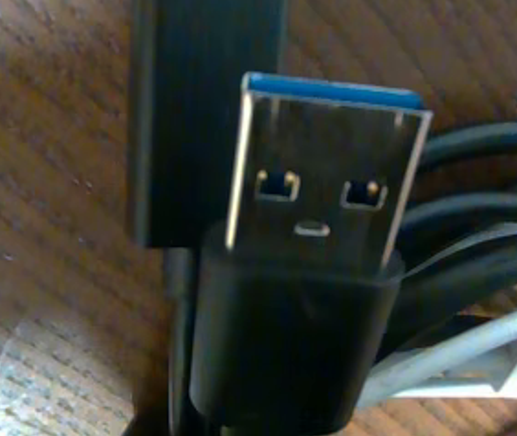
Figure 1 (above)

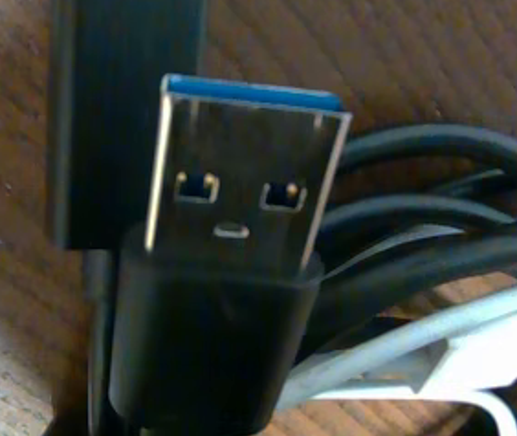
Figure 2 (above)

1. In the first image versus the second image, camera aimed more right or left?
left
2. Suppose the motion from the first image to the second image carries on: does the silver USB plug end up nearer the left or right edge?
left
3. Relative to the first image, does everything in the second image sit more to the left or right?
left
